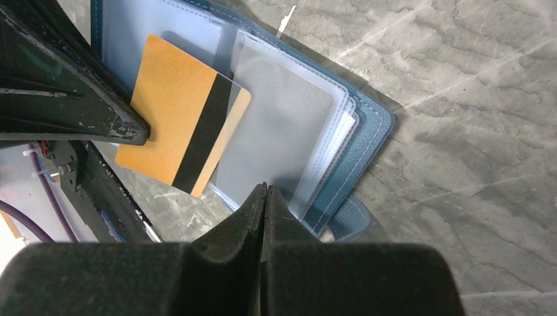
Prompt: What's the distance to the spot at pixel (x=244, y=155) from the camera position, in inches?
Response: around 6.1 inches

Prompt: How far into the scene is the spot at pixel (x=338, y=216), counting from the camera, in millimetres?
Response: around 139 millimetres

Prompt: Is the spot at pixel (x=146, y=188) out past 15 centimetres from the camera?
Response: yep

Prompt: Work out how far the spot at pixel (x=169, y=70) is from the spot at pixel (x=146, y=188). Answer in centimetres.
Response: around 14.1 centimetres

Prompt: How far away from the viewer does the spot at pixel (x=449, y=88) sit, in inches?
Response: around 3.9 inches

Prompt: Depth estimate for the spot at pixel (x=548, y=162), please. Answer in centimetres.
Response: around 9.0 centimetres

